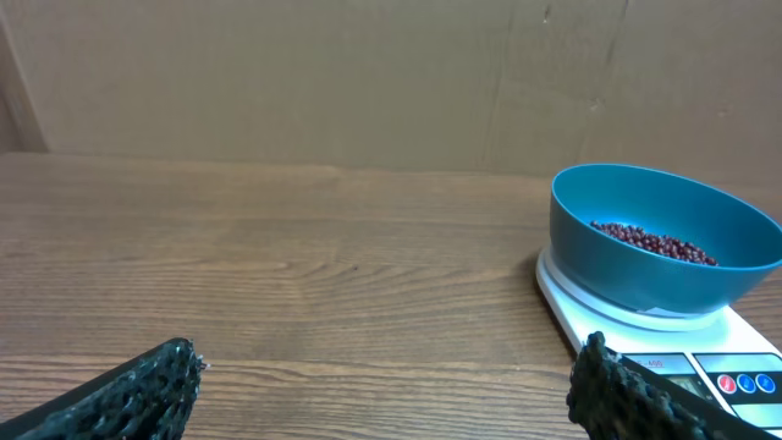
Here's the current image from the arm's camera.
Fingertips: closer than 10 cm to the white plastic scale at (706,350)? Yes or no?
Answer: no
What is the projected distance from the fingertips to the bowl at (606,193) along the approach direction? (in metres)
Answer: I'd say 0.299 m.
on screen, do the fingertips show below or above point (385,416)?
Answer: In the image, the fingertips are above point (385,416).
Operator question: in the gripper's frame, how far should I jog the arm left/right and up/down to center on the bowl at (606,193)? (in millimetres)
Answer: To center the bowl at (606,193) on the tool axis, the gripper moves 215 mm to the right and 78 mm down.
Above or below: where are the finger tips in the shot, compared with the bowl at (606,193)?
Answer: The finger tips appear below the bowl at (606,193) in the shot.
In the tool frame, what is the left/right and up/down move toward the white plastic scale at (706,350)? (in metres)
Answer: Go 0.238 m to the right and 0.146 m down.
